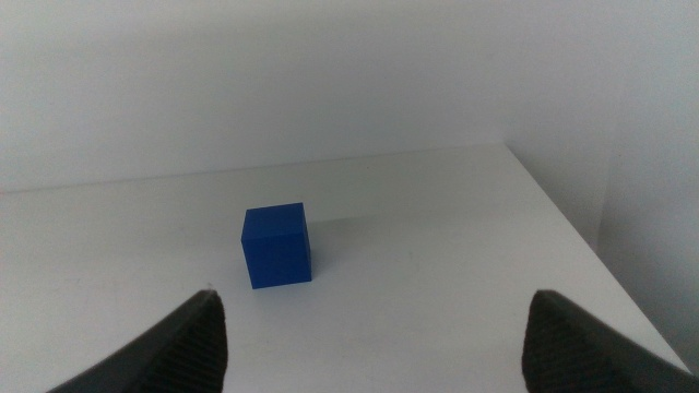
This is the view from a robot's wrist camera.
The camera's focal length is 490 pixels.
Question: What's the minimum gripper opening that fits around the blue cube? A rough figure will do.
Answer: Approx. 5 centimetres.

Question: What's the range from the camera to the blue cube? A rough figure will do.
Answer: Approx. 39 centimetres.

